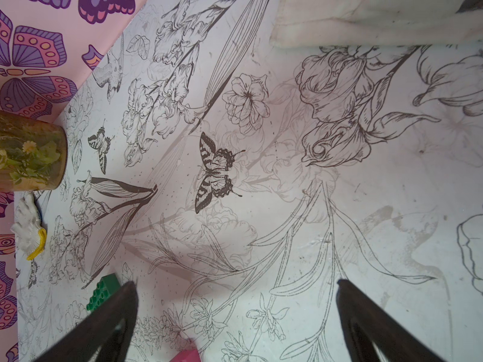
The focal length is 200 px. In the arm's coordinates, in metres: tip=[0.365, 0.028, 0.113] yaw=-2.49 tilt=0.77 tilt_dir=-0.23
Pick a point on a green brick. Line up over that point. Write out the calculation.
Green brick: pixel (109, 284)
Going straight down, the gripper lands at: (298, 249)
Offset right in the image ≈ -0.286 m
Offset up in the image ≈ -0.083 m
Image right, in the arm's axes = (cos(yaw), sin(yaw)) = (cos(-2.49), sin(-2.49)) = (-0.795, -0.606)
Image up, in the arm's axes = (-sin(yaw), cos(yaw)) = (0.606, -0.795)
Move = offset right × image right + offset up × image up = -0.286 × (-0.795, -0.606) + (-0.083) × (0.606, -0.795) = (0.177, 0.239) m
Target = tip + move = (0.365, 0.028) + (0.177, 0.239) = (0.542, 0.267) m
Distance to move = √(0.177² + 0.239²) = 0.297 m
Lined up before the move (within 0.02 m)? 0.297 ≥ 0.02, so no
